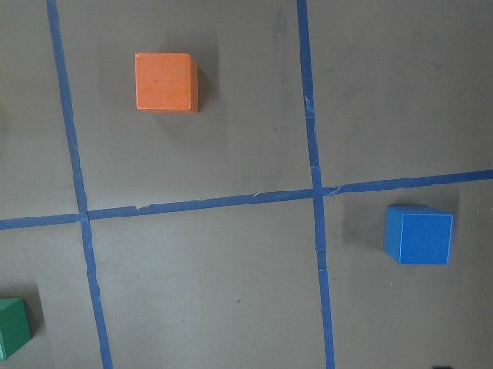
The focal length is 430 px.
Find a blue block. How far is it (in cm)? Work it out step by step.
Pixel: (419, 234)
Opposite edges: (385, 234), (451, 237)
Size in the image = √((451 - 385)² + (237 - 234)²) = 66 px
True size ≈ 6.4 cm
Depth = focal length × true size / size in the image = 430 × 6.4 / 66 = 41.7 cm
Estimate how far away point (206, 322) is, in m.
0.473
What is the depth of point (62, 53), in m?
0.427
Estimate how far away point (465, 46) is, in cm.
42.6
